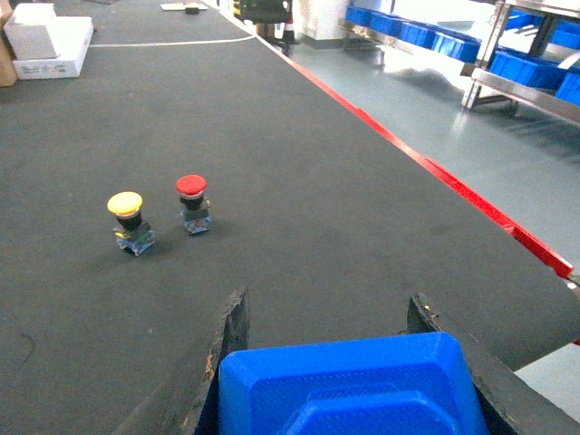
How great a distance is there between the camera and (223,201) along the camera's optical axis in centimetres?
58.6

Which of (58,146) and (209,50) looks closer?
(58,146)

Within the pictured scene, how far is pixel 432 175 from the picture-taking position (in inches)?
27.47

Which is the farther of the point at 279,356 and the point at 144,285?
the point at 144,285

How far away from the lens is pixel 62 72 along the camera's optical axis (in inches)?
38.03

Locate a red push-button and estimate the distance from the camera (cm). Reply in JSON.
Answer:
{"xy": [193, 200], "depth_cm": 48.4}

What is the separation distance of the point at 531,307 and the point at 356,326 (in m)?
0.231

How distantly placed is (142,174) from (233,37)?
992 mm

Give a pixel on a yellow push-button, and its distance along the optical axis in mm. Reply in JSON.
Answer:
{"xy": [127, 218], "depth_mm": 444}

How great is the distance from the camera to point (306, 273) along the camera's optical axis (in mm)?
476

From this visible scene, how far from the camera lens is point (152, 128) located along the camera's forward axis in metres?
0.782

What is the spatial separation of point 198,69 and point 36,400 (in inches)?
38.66

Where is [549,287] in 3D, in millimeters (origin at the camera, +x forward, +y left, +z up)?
(488, -335, -82)

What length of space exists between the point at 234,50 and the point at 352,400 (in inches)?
54.40

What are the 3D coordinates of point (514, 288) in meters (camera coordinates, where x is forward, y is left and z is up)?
(0.480, -0.283, -0.082)

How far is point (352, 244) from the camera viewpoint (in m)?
0.526

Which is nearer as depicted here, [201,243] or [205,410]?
[205,410]

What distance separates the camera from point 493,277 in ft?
1.621

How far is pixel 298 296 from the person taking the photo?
1.462 ft
